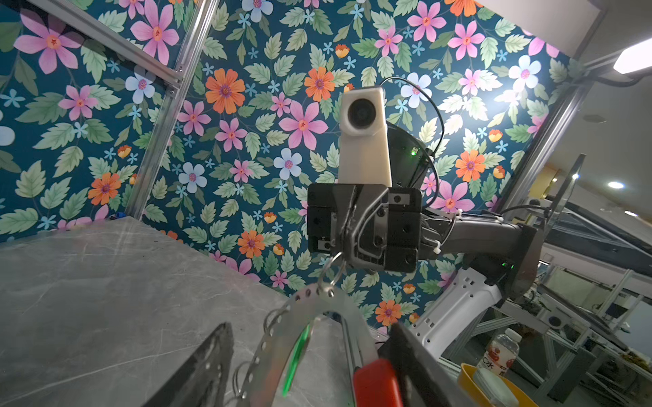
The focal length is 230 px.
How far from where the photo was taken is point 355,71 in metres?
0.66

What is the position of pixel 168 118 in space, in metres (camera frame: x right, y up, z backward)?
(-0.423, 0.242, -0.669)

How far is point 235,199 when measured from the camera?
0.72 m

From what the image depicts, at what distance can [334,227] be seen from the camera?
21.4 centimetres

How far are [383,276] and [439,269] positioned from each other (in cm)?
18.3

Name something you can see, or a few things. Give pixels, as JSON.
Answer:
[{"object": "green key", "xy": [297, 352]}]

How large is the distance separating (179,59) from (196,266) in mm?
538

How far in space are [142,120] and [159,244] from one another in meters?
0.32

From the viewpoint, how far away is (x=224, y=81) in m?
0.67

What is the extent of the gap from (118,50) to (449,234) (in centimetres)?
67.3

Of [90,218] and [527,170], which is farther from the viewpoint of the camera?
[527,170]

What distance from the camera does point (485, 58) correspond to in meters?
0.65

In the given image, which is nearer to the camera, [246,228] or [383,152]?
[383,152]

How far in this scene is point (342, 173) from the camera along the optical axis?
0.681 ft

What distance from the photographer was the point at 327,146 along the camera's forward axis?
2.270ft

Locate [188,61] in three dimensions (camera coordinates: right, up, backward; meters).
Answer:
(-0.351, 0.382, -0.643)

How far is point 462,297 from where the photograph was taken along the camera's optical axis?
1.371ft

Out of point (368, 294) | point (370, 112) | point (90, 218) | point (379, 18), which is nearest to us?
point (370, 112)
